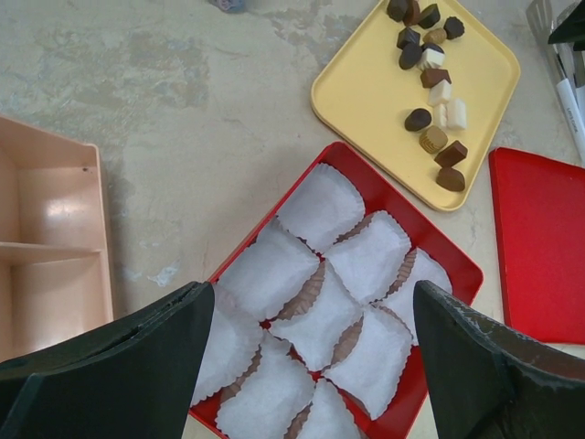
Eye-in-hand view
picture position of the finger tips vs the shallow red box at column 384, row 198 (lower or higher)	lower
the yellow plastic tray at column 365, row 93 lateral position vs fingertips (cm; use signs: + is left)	-5
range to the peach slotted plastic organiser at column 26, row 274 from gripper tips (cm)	24
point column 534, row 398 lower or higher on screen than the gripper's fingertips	lower
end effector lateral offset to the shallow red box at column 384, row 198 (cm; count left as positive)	-6
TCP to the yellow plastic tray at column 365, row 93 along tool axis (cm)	34
